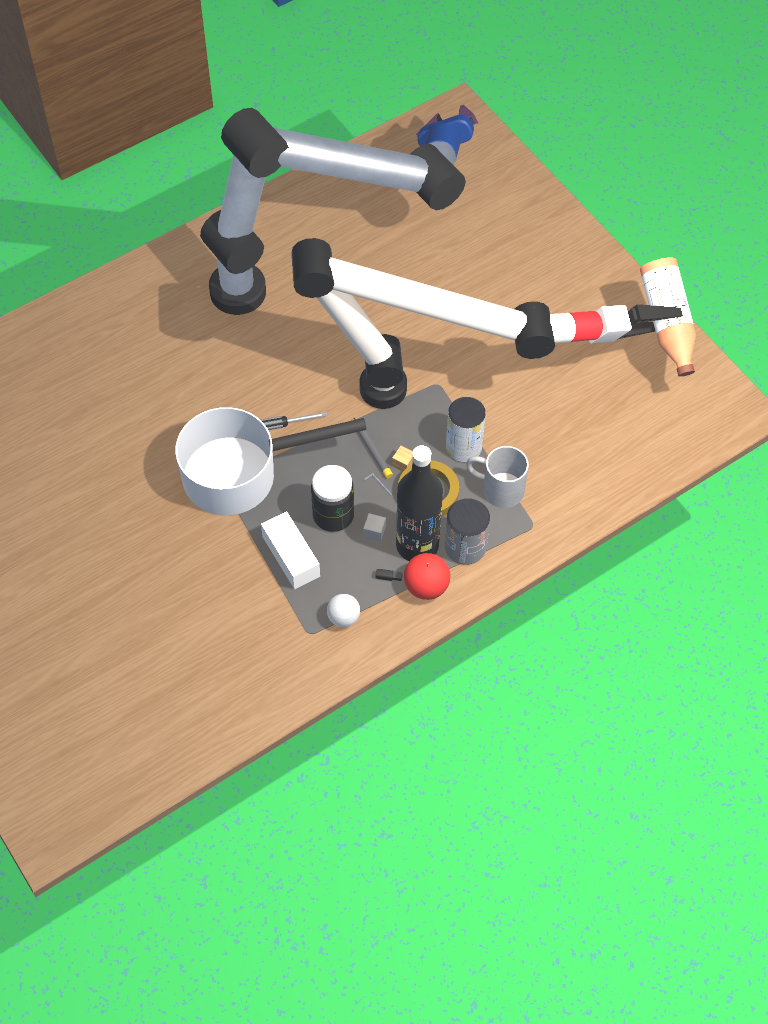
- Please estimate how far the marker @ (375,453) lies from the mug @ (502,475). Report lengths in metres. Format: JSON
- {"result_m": 0.23}
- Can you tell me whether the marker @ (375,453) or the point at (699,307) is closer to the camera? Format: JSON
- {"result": "marker @ (375,453)"}
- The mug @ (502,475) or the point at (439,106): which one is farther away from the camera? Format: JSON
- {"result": "point at (439,106)"}
